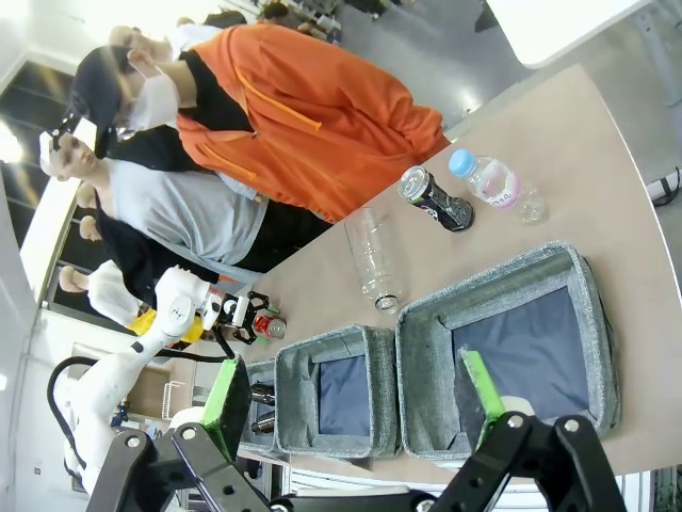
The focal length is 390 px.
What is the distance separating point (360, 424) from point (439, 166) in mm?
510

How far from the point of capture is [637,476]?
37.8 cm

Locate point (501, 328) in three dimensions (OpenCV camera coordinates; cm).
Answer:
(22.5, 9.0, 51.1)

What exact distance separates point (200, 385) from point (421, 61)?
2.508 metres

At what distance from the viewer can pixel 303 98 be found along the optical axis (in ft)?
2.354

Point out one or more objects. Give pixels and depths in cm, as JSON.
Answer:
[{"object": "basket", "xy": [478, 291], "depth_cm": 50.7}]

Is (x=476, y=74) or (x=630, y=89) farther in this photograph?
(x=476, y=74)

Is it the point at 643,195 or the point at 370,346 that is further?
the point at 370,346

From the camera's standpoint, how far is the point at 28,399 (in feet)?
11.692

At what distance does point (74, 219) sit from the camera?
4.679 meters

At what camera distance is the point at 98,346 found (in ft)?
15.102

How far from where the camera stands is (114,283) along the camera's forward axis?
2.143m

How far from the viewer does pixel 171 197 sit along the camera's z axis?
1.165 meters

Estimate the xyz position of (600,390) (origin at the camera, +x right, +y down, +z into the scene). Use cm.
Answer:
(26.0, 12.8, 31.4)

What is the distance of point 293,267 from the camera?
109.3 cm

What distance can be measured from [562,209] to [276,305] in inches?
32.98

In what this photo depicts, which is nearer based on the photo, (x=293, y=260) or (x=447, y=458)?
(x=447, y=458)

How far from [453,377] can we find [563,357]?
0.179m
